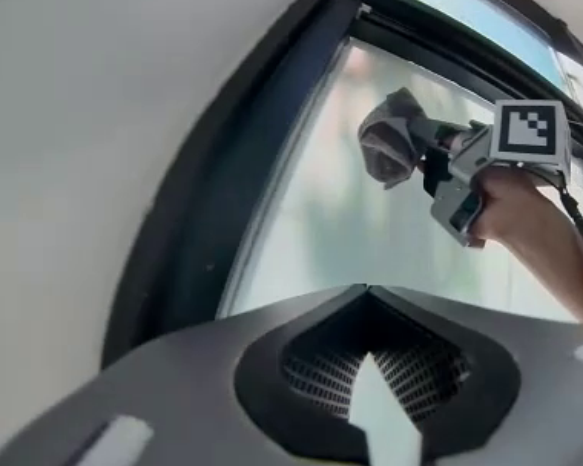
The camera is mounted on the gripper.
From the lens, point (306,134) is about 321 mm away.
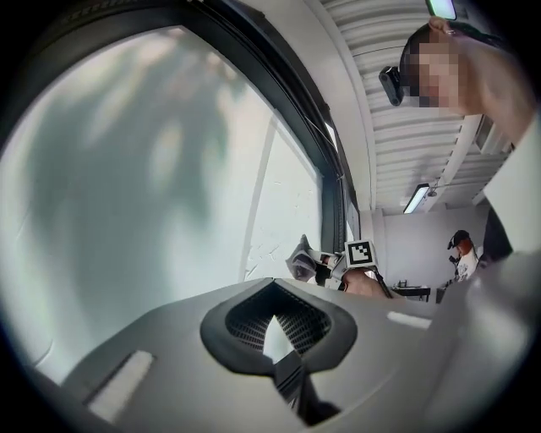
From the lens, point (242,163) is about 228 mm away.
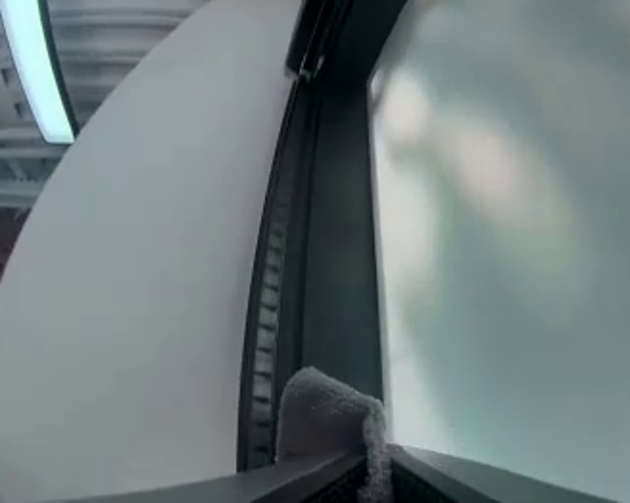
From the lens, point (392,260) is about 200 mm away.
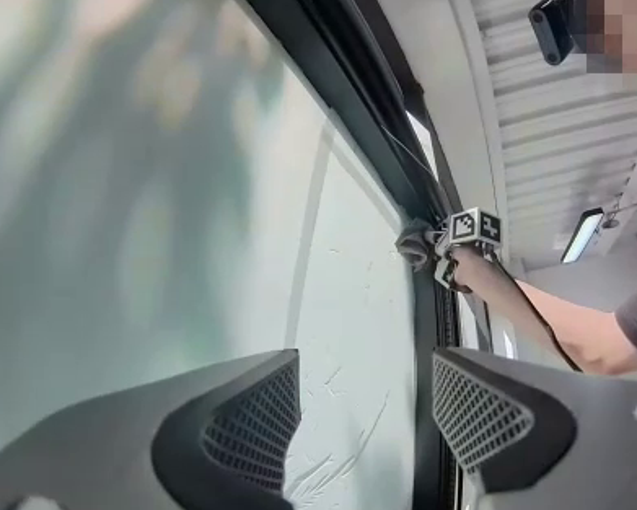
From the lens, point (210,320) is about 193 mm away.
